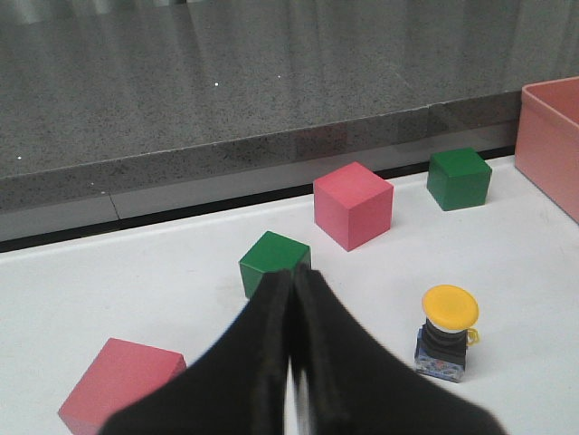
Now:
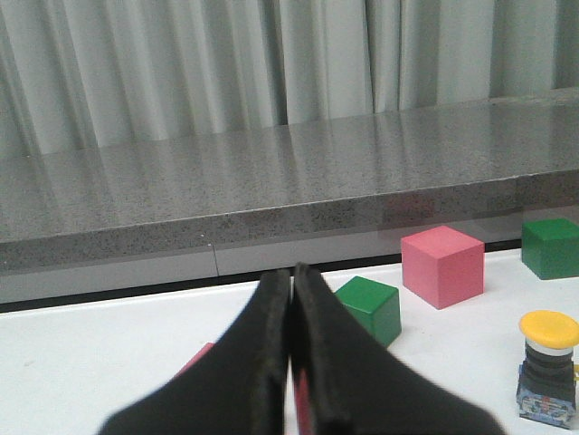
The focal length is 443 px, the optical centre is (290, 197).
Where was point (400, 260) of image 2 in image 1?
[312, 195]
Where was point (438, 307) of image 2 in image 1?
[348, 249]
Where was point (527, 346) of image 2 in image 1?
[428, 321]
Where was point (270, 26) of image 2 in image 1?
out of view
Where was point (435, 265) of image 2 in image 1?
[346, 214]
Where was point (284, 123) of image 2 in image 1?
[182, 2]
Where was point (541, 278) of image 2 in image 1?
[443, 209]
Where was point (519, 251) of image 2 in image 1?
[426, 176]
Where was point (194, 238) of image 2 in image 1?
[84, 187]
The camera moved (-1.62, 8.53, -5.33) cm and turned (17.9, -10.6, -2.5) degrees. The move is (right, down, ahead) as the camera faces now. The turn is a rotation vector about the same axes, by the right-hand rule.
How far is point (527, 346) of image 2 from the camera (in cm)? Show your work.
Match in image 1: (428, 321)
Lens distortion: small
With the camera's turn undone = (428, 321) rotated by (-17.9, 10.6, 2.5) degrees = (547, 521)
Shift in y = 521 - 346 = 175 px
Pixels from centre = 521 - 197 = 324 px
Depth = (focal length × move down - pixels from centre × move ahead) / shift = (443 × 8.53 - 324 × (-5.33)) / 175 = (3778.79 - (-1726.92)) / 175 = 5505.71 / 175 = 31.5 cm
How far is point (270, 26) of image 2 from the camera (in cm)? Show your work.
Match in image 1: out of view, so can't triangulate
Depth by eye ≈ 110.4 cm
